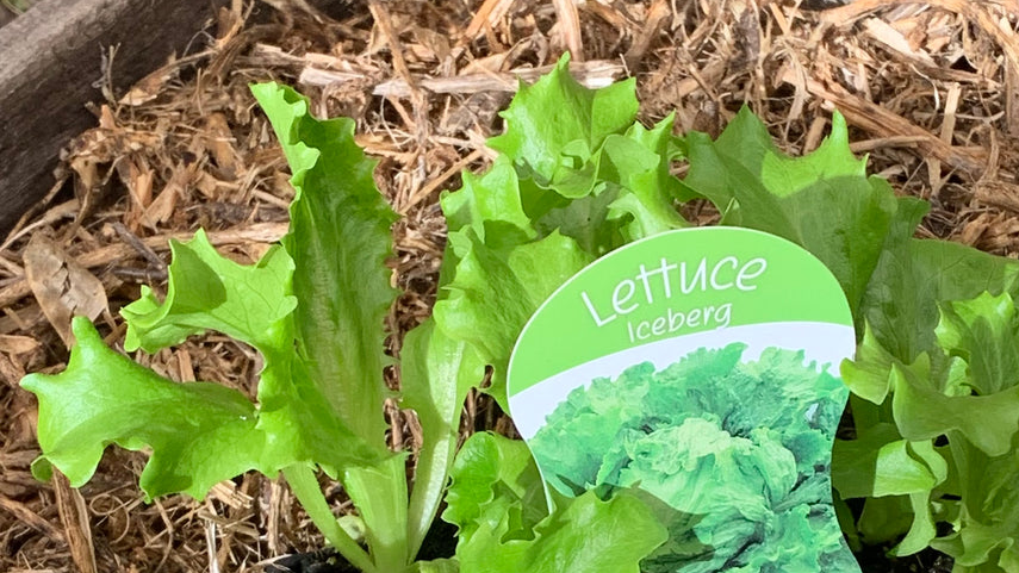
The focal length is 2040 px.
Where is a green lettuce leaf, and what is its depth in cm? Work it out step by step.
Pixel: (334, 276)
Endpoints: (292, 91), (353, 462)
Size in pixels = sqrt((353 - 292)**2 + (462 - 91)**2) = 376 px
Actual size ~ 7.0 cm
Distance = focal length * actual size / size in pixels = 2040 * 7.0 / 376 = 38.0 cm
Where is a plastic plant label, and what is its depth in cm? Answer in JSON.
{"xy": [714, 475], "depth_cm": 35.5}
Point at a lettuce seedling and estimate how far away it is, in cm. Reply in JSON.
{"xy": [296, 372], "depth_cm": 35.6}
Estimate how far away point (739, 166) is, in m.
0.390
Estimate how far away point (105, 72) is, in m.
0.479
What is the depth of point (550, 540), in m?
0.346
